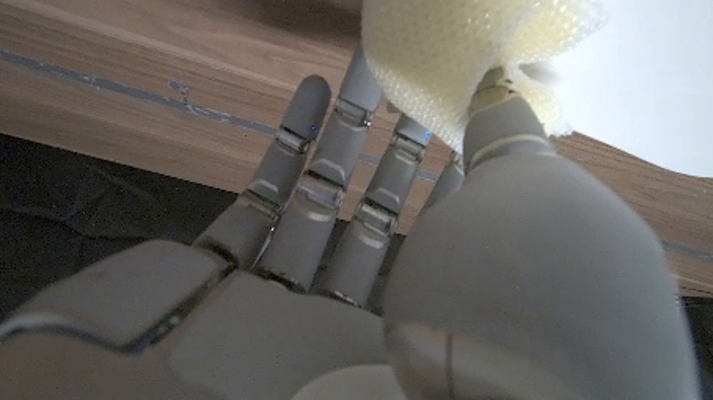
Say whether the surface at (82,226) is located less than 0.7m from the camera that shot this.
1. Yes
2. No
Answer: 1.
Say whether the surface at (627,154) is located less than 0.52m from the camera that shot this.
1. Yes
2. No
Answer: 1.
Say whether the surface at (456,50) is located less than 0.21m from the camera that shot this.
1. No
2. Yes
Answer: 2.
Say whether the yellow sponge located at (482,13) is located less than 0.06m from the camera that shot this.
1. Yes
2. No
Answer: 2.
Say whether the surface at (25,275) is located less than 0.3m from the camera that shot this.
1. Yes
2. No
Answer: 2.
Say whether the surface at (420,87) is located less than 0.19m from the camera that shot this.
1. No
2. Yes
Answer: 2.
